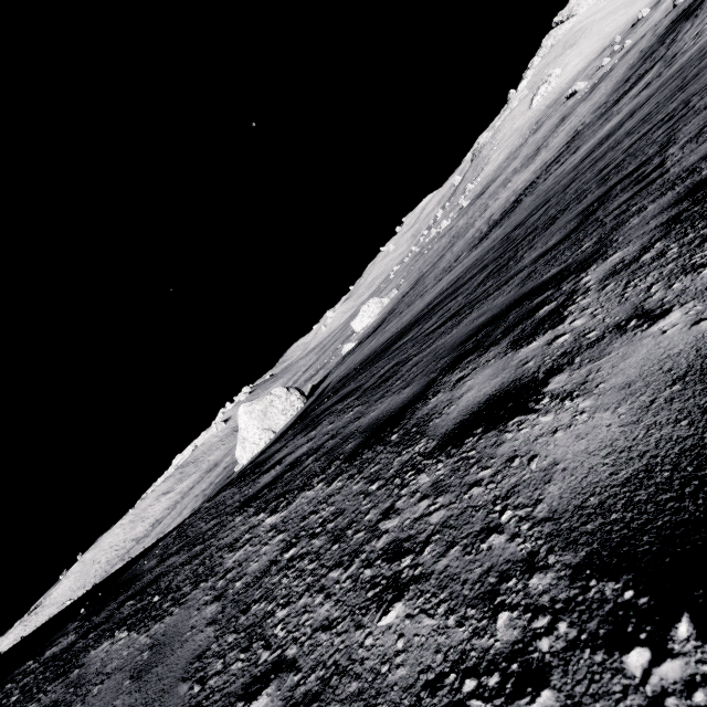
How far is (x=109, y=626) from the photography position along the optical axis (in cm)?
308

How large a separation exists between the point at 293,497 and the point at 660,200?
3.92 m

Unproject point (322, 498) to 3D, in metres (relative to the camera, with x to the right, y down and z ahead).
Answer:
(-0.22, 1.00, 2.43)

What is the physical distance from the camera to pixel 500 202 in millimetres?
33906

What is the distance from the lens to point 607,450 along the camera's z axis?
108 centimetres

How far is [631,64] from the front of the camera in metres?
33.8

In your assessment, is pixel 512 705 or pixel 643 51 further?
pixel 643 51

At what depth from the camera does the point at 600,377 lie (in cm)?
141

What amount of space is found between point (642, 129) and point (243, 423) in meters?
20.8

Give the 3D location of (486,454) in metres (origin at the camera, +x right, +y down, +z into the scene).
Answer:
(0.57, 0.43, 1.51)

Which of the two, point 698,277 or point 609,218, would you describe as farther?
point 609,218

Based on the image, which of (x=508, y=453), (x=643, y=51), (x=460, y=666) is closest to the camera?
(x=460, y=666)

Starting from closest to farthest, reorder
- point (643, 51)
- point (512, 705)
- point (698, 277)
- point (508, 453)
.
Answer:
point (512, 705), point (508, 453), point (698, 277), point (643, 51)

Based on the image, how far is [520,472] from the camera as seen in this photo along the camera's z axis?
1.27 metres

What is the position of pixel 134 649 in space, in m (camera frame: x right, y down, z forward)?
(-1.42, 1.92, 2.29)

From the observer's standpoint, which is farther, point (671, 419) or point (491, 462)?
point (491, 462)

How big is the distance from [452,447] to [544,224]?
329 inches

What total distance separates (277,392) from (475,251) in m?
14.5

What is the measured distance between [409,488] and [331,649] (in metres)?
0.72

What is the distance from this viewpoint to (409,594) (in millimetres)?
1146

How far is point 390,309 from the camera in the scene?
1519 inches

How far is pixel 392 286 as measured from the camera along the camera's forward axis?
226 ft

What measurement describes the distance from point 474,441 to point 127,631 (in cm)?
299
